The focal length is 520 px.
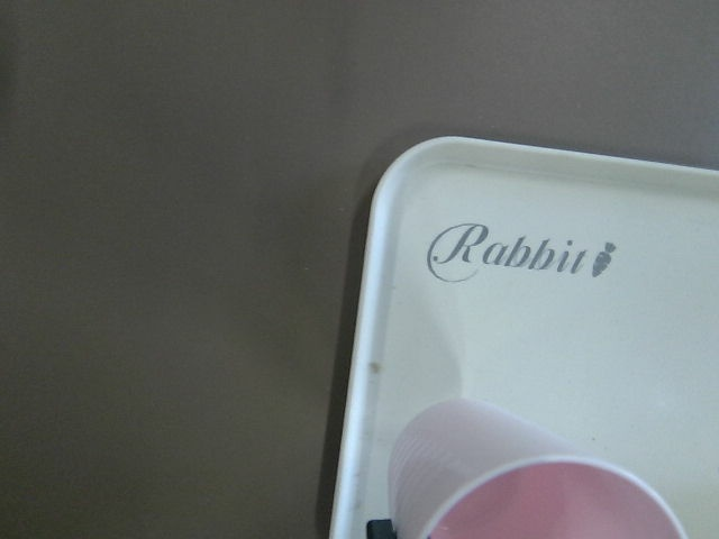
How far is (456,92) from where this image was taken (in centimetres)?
23.6

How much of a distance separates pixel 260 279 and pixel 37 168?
106 millimetres

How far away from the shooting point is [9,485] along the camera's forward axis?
0.234 metres

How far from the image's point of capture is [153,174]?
22.9 centimetres

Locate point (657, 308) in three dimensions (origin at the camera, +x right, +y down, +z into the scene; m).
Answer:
(0.142, 0.017, 0.249)

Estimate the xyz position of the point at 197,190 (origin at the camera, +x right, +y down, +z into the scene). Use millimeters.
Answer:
(-72, -36, 231)

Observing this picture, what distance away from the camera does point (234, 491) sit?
0.242 meters

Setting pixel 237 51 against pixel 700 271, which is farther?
pixel 700 271

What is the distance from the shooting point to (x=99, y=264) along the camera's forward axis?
23.0cm

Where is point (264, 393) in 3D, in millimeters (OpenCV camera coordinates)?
(-44, 55, 239)

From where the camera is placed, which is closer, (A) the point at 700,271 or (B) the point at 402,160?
(B) the point at 402,160

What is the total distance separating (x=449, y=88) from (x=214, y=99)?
4.12 inches

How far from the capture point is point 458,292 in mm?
241

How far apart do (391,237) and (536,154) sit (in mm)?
75

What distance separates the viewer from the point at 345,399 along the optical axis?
242 millimetres

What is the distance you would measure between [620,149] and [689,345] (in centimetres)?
10.0

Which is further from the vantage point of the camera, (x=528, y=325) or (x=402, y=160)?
(x=528, y=325)

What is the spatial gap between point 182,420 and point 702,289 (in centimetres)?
25.2

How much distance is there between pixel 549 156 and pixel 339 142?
0.095 metres

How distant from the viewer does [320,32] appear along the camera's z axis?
0.229 m

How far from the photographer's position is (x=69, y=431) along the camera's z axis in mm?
234
